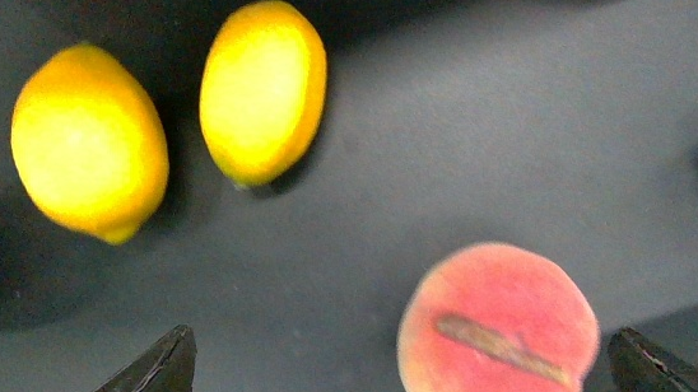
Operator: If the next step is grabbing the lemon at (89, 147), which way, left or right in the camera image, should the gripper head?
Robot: left
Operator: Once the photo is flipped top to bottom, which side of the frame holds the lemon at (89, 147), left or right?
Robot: left
